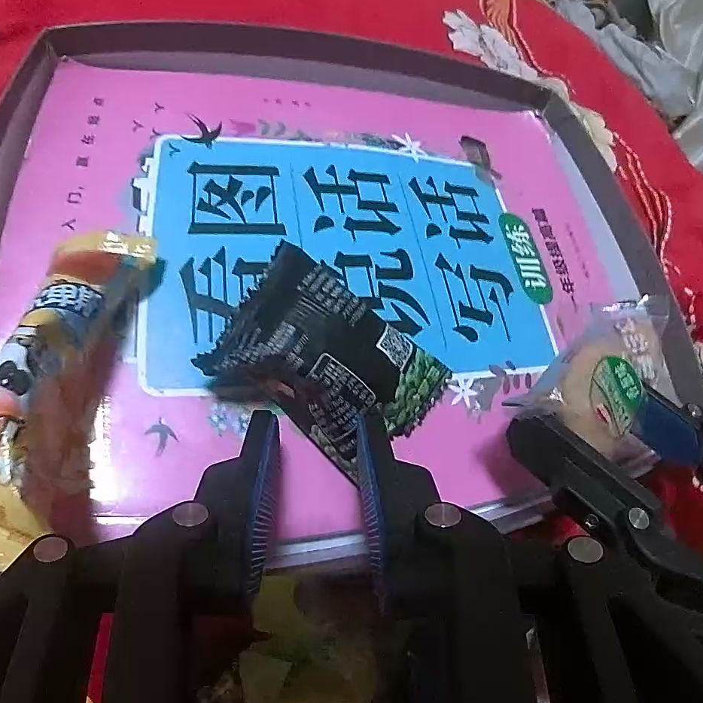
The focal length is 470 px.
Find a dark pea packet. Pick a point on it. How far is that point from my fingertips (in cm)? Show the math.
Where the fingertips would meet: at (321, 427), depth ~ 13.1 cm
Dark pea packet: at (303, 339), depth ~ 12.8 cm
Forward = object depth - fingertip depth = 12.8 - 13.1 = -0.3 cm
Right of the fingertips ~ -0.5 cm
Down from the fingertips ~ -2.6 cm
Distance = sqrt(forward**2 + right**2 + down**2) = sqrt((-0.3)**2 + (-0.5)**2 + (-2.6)**2) = 2.7 cm
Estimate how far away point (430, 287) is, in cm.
18.2
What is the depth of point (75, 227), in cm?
15.5
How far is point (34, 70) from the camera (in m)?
0.159
